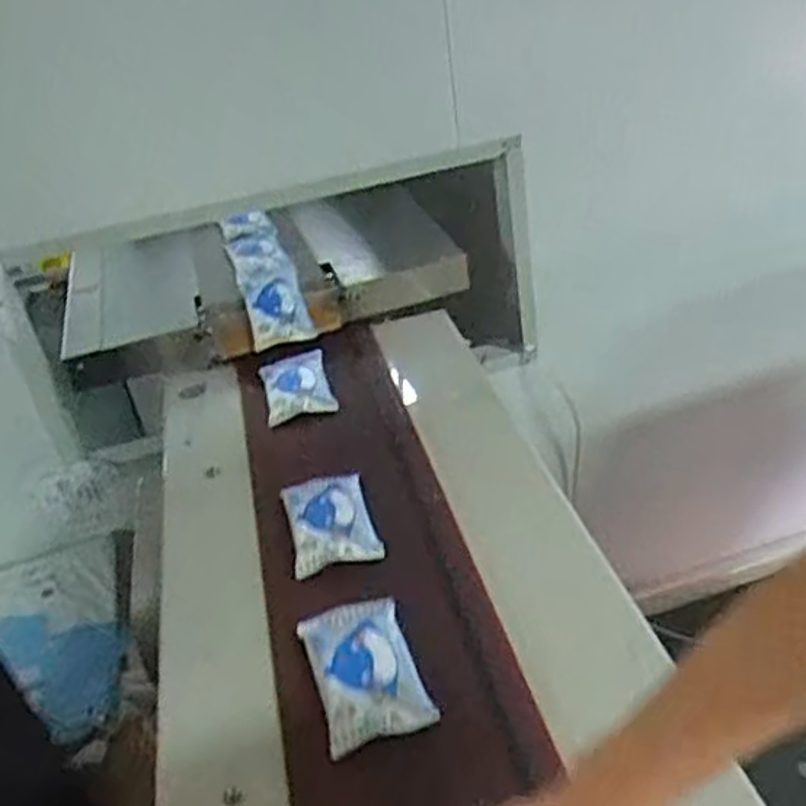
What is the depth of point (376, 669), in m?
0.698
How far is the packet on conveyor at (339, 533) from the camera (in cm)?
87.6
